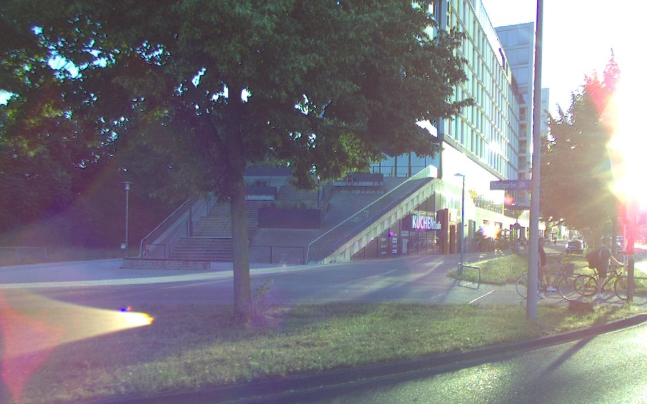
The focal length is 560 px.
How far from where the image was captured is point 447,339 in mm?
8231

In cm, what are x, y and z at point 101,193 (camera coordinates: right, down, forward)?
(-2091, -75, 5271)

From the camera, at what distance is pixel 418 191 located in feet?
143

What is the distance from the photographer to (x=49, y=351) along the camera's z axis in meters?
7.47

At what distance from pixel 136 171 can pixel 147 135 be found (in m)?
44.9

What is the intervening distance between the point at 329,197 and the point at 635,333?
31.9m

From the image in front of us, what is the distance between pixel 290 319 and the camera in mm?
10866

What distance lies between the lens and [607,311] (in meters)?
11.9

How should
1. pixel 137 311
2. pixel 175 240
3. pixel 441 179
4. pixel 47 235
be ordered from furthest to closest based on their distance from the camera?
pixel 441 179, pixel 47 235, pixel 175 240, pixel 137 311

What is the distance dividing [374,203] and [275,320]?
2973cm

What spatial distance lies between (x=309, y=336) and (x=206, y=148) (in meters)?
4.18

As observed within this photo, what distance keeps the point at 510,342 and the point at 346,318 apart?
11.4ft

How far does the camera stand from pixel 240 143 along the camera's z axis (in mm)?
10924

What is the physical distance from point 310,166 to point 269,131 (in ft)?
13.7

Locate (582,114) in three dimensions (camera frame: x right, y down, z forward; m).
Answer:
(13.84, -4.42, 30.66)

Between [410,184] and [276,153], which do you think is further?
[410,184]

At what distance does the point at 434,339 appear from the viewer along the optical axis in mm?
8264

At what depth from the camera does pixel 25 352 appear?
23.8ft

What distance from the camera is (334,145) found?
14.5m

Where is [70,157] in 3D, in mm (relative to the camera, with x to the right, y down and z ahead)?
(-23728, -3986, 52564)

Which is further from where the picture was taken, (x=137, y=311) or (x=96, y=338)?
(x=137, y=311)

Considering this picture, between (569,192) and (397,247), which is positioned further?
(397,247)

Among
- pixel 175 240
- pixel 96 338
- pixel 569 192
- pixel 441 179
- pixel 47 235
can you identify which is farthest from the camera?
pixel 441 179
